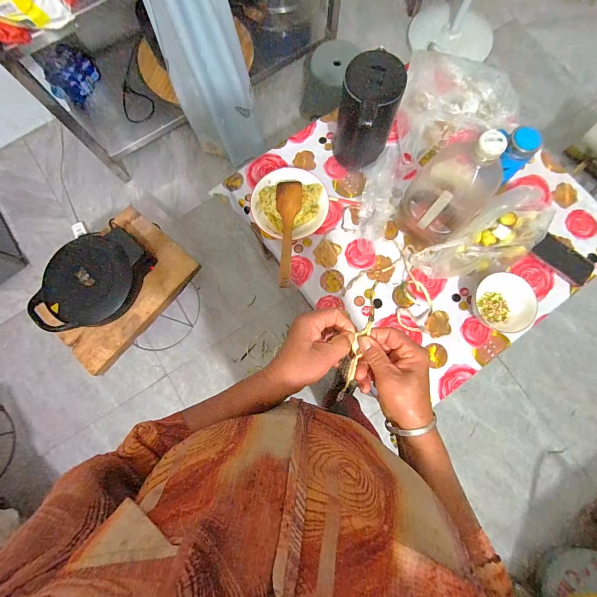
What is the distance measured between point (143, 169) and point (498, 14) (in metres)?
2.043

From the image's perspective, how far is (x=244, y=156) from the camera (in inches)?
53.54

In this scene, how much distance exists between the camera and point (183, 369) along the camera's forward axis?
1.293 m

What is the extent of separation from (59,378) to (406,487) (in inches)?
56.82

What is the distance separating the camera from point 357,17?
5.416ft

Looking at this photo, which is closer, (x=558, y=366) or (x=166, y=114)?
(x=558, y=366)

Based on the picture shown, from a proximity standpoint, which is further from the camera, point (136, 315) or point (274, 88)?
point (274, 88)

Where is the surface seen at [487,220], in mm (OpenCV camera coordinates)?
(459, -190, 759)

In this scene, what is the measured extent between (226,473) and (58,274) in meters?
0.953

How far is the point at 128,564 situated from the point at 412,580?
0.181 meters

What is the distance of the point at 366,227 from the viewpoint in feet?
2.654

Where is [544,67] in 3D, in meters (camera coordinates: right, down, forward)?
(1.284, -1.210, 1.637)

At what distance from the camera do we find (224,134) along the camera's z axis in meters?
1.247

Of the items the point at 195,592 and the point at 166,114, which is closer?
the point at 195,592

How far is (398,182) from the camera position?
82.0 cm

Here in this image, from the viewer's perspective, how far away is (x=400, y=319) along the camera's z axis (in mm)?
773

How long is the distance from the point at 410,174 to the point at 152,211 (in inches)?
45.40

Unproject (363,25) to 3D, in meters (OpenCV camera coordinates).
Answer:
(0.342, -1.447, 1.658)

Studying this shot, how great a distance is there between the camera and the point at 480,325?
0.768 m

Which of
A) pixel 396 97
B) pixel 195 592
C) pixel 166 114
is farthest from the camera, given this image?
pixel 166 114

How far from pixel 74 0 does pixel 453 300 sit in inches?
52.90

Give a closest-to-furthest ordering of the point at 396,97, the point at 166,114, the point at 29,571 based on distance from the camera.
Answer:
the point at 29,571 → the point at 396,97 → the point at 166,114

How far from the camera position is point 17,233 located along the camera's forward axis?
1.391m
